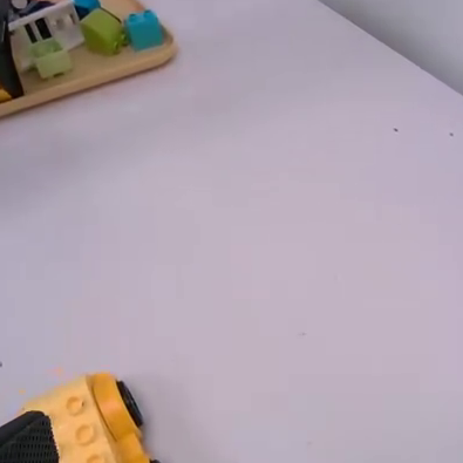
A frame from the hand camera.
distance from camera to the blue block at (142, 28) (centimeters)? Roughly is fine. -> 47
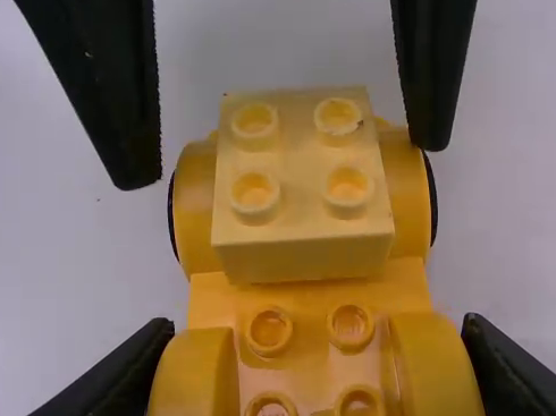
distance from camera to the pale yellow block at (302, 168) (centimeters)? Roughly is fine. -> 9
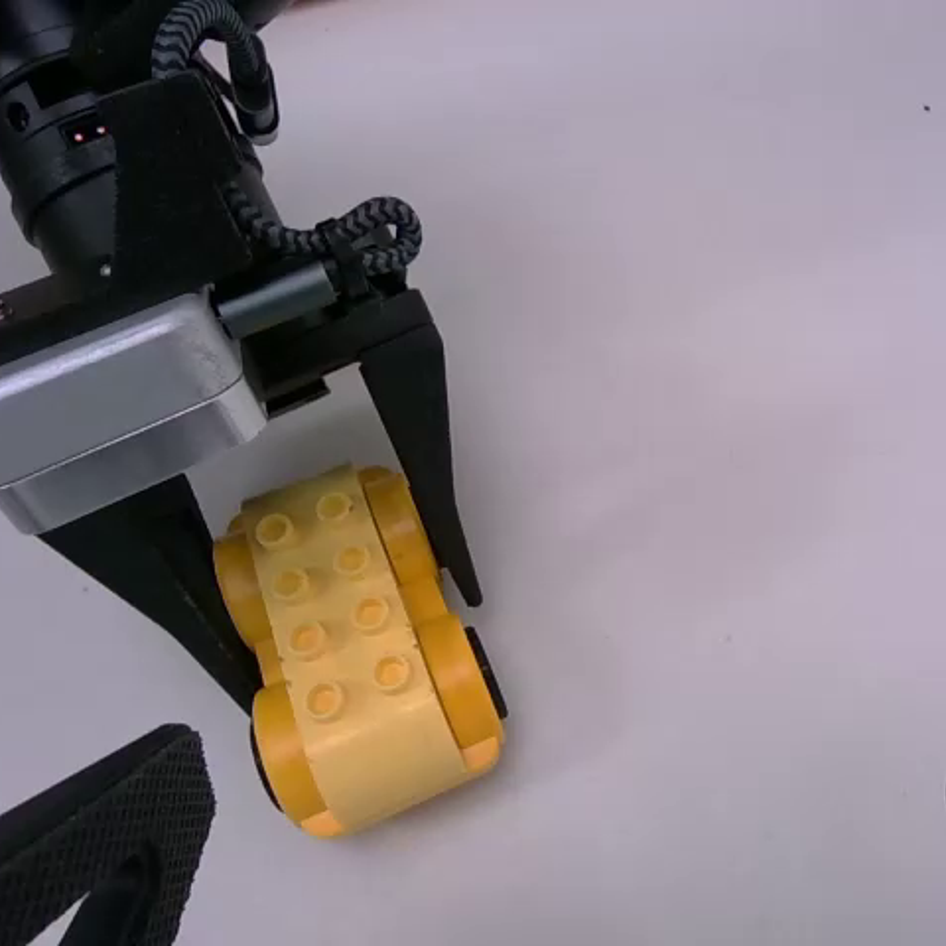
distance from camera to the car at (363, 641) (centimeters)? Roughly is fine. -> 19
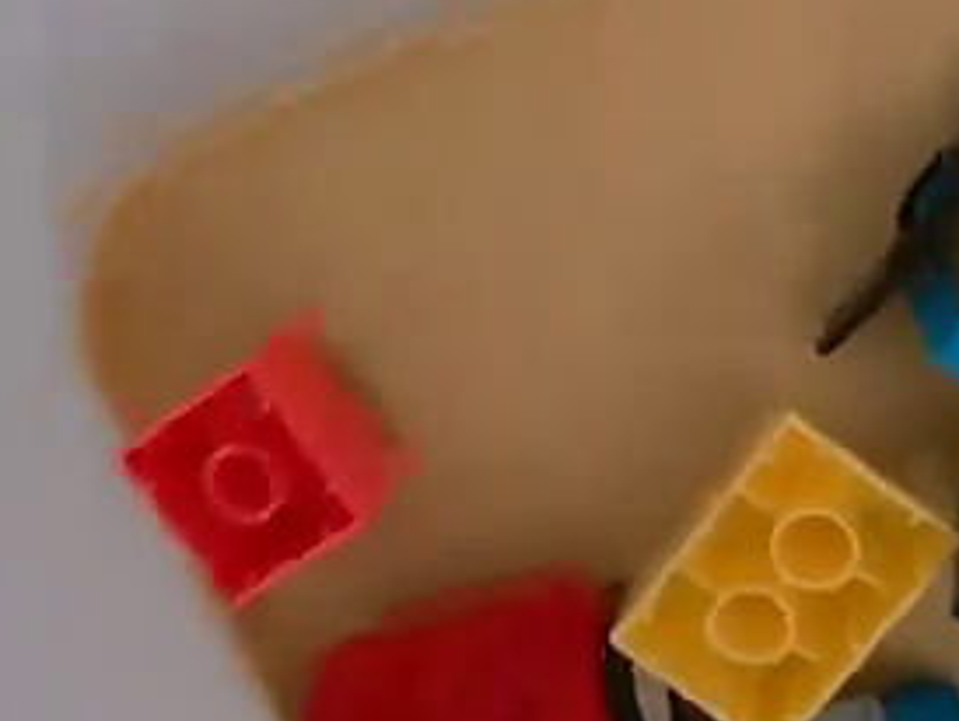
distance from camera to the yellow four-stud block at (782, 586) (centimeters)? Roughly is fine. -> 21
